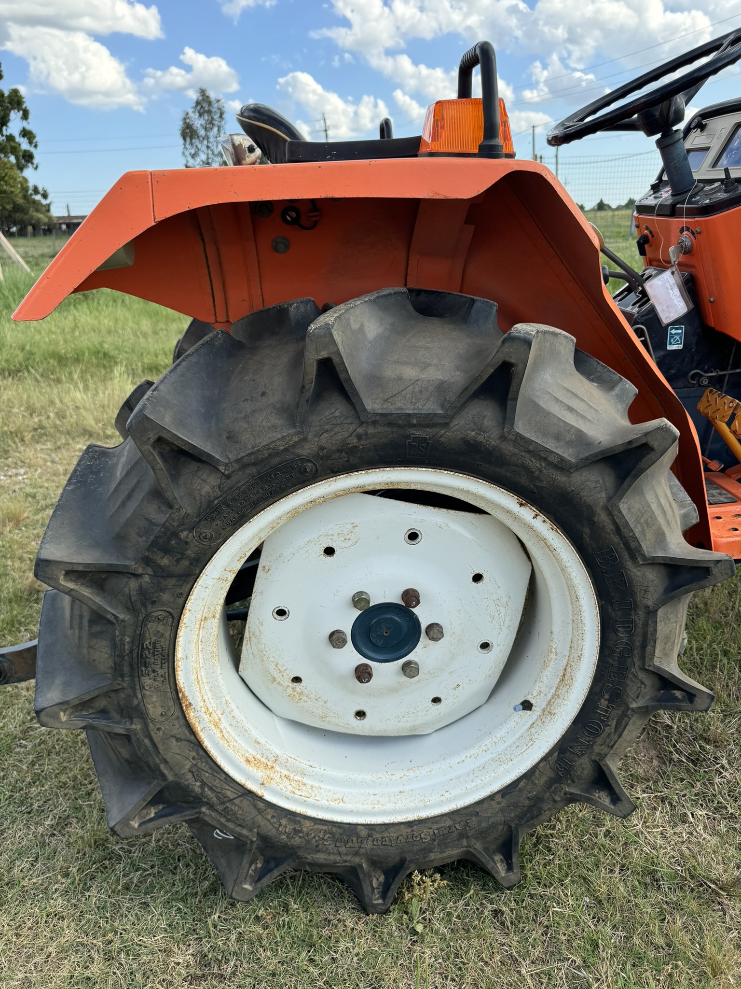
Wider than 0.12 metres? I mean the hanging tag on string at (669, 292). nope
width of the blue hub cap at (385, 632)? 0.12 metres
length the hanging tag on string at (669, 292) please 0.15 metres
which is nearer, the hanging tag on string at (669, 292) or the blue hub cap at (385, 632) the blue hub cap
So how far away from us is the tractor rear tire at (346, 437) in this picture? 1.38 metres
